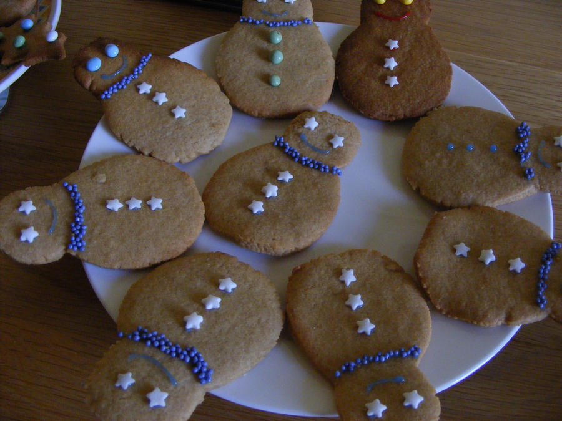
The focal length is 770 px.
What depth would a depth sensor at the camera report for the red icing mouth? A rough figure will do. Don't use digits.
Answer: Forty-eight centimetres.
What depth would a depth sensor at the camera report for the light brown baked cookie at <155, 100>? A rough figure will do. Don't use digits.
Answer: Forty-five centimetres.
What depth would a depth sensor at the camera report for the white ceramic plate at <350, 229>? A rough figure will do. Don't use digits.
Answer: Forty-four centimetres.
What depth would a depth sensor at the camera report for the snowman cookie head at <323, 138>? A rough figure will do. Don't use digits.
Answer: Forty-five centimetres.
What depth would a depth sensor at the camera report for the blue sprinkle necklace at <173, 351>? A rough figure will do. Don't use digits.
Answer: Thirty-nine centimetres.
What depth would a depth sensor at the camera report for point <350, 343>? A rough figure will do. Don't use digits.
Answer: Thirty-nine centimetres.
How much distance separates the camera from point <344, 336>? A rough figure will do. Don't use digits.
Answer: Forty centimetres.
